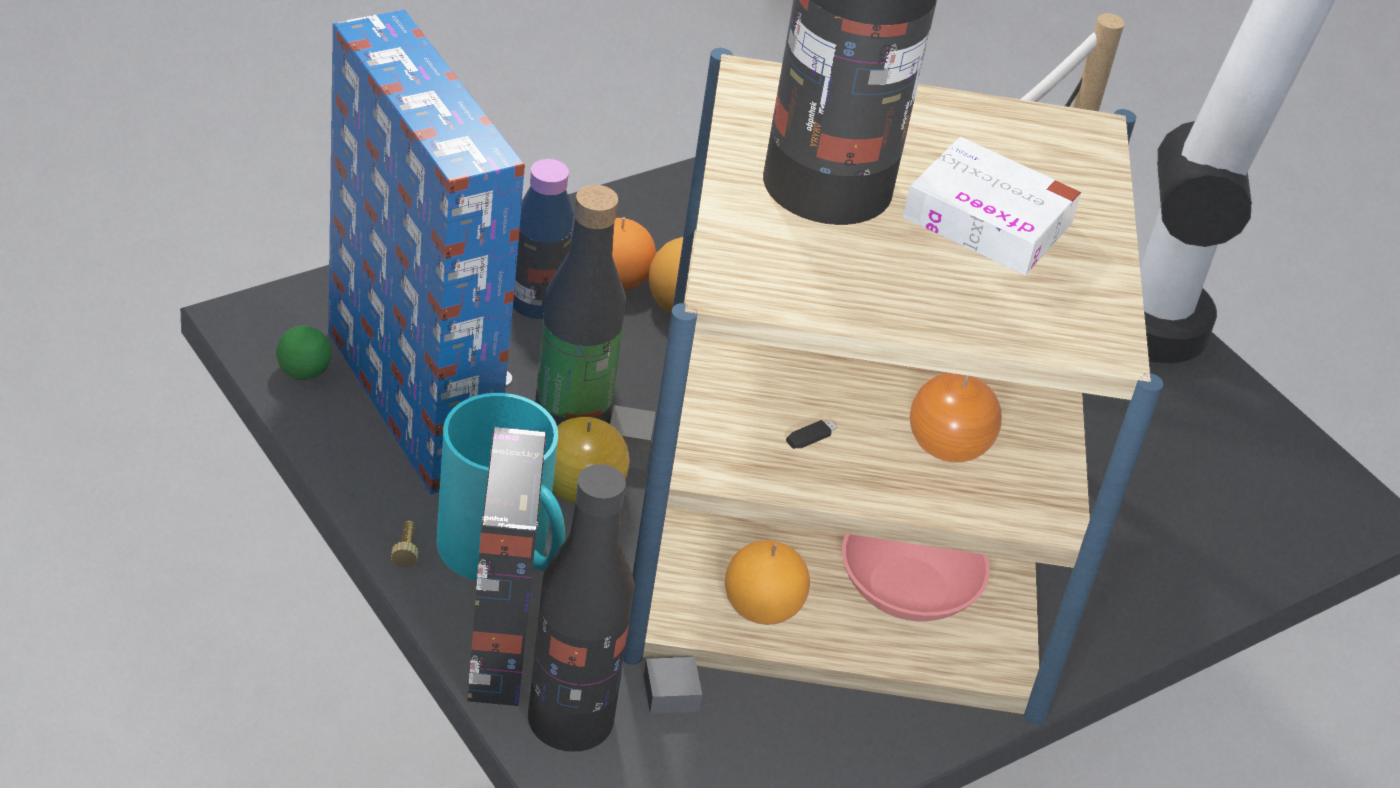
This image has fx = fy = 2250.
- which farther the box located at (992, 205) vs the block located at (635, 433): The block
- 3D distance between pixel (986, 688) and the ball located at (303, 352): 0.6 metres
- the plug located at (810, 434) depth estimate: 1.5 metres
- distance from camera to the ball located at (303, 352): 1.7 metres
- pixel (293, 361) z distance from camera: 1.7 metres
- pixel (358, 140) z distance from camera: 1.6 metres
